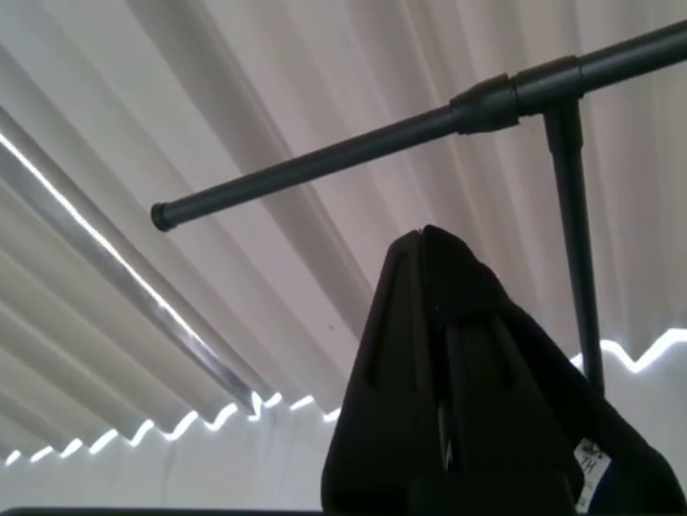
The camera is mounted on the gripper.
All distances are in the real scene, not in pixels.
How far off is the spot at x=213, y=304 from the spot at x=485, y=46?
83.0 cm
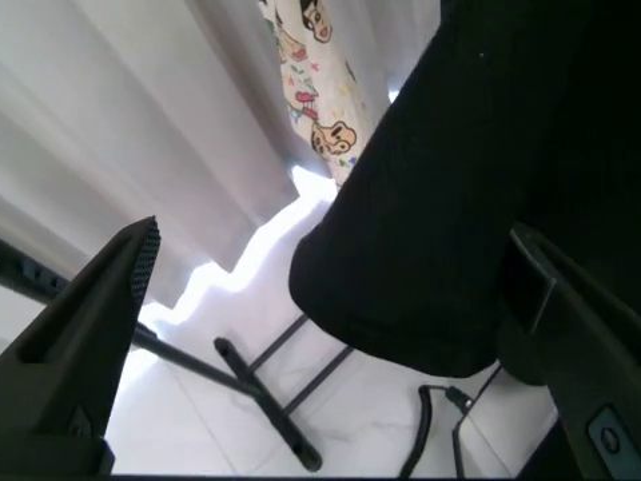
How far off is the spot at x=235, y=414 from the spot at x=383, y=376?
36.3 cm
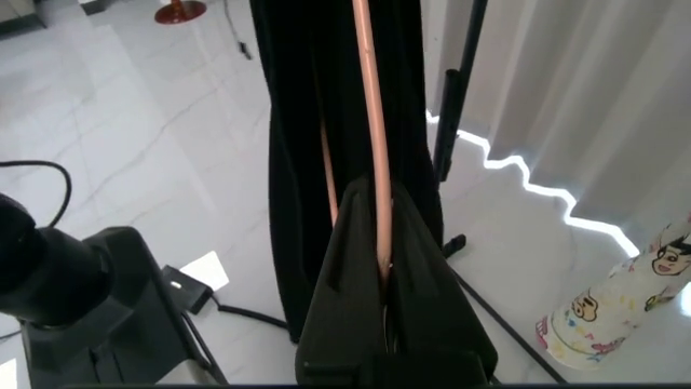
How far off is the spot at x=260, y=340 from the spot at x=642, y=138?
116.3 cm
